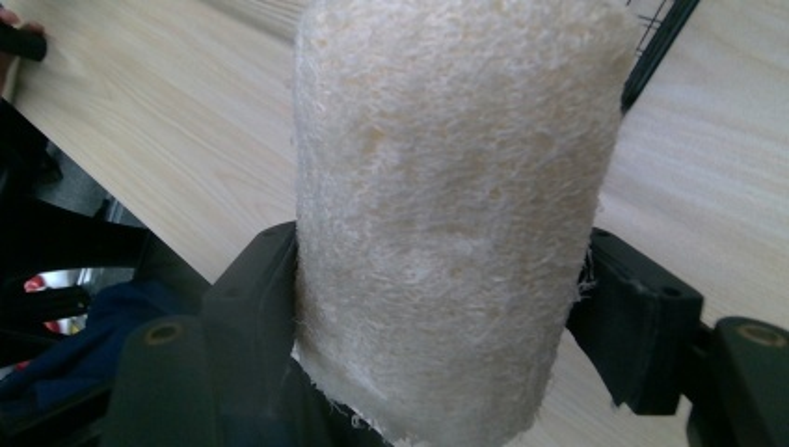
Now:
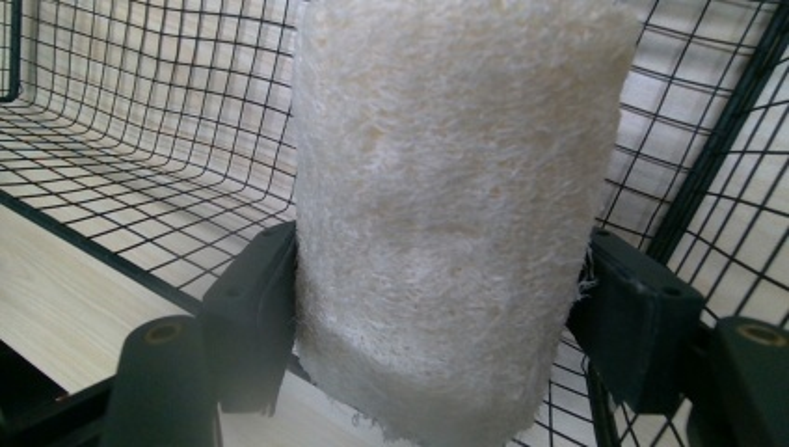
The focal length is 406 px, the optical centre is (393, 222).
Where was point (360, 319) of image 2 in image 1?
moved
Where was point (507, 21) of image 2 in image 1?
moved
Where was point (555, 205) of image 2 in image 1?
moved
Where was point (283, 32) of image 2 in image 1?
out of view
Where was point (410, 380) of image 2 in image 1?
moved
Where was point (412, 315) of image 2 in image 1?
moved
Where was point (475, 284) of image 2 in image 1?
moved
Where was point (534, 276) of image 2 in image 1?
moved
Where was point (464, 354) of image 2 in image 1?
moved
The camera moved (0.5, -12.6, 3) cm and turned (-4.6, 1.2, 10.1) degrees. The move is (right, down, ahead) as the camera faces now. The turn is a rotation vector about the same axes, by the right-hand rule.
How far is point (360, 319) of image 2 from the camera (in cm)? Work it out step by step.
Same point in image 1: it moved, so can't triangulate
Estimated depth ≈ 7.2 cm
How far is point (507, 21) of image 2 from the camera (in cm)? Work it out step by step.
Same point in image 1: it moved, so can't triangulate
Estimated depth ≈ 5.1 cm
